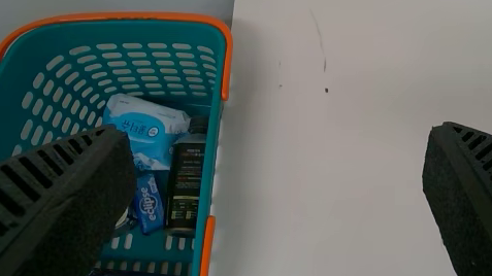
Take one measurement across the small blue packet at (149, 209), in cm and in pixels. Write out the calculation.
Actual size: about 7.9 cm
Endpoints: (141, 175), (154, 230)
Size in pixels = sqrt((154 - 141)^2 + (230 - 175)^2) = 57 px
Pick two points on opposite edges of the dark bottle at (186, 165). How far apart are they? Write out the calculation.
Actual size: about 16.2 cm
Endpoints: (178, 233), (192, 118)
Size in pixels = sqrt((192 - 178)^2 + (233 - 118)^2) = 116 px
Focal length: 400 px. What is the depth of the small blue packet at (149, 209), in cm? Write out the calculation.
Depth = focal length * actual size / size in pixels = 400 * 7.9 / 57 = 55.4 cm
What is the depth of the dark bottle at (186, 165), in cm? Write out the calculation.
Depth = focal length * actual size / size in pixels = 400 * 16.2 / 116 = 55.9 cm
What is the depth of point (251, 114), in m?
0.490
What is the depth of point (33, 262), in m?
0.071
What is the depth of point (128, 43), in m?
0.537
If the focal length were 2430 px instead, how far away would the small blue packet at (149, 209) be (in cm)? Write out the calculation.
Depth = focal length * actual size / size in pixels = 2430 * 7.9 / 57 = 336.8 cm
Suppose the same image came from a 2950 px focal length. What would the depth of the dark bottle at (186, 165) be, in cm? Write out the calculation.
Depth = focal length * actual size / size in pixels = 2950 * 16.2 / 116 = 412.0 cm
